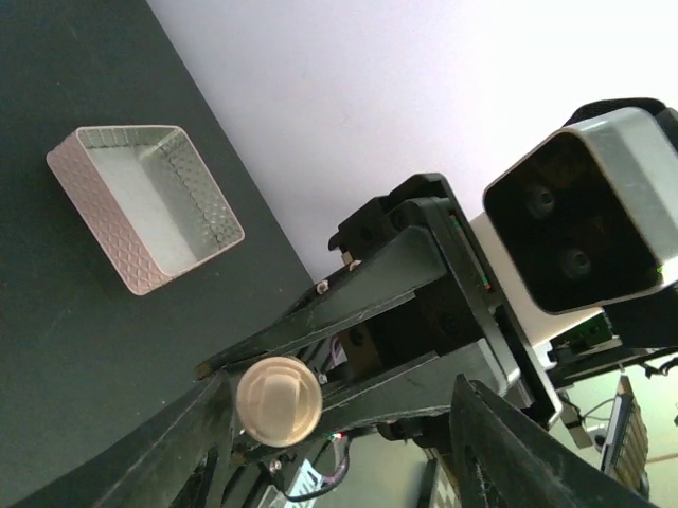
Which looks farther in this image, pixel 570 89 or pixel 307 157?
pixel 307 157

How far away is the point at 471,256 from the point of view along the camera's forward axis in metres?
0.147

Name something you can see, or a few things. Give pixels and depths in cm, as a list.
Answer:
- pinkish rectangular tray (143, 206): 50.1 cm

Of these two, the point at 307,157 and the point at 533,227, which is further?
the point at 307,157

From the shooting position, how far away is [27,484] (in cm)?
28.9

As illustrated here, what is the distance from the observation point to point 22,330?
1.072 feet

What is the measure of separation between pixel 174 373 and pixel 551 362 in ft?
1.355

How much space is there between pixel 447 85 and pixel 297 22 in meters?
0.279

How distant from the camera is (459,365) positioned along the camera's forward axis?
0.125 m

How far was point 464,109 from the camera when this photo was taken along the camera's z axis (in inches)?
26.88

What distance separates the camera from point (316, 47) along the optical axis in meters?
0.710

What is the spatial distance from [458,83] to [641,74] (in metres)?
0.264

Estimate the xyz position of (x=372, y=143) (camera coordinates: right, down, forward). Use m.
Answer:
(0.056, -0.200, 0.733)

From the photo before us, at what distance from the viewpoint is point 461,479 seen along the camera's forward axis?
0.275 feet

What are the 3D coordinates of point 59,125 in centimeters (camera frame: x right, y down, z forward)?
(-30.3, -14.2, 44.3)

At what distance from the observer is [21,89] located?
1.386ft

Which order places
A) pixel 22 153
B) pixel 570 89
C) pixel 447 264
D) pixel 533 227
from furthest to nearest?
pixel 570 89 → pixel 22 153 → pixel 447 264 → pixel 533 227

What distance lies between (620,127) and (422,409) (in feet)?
0.286
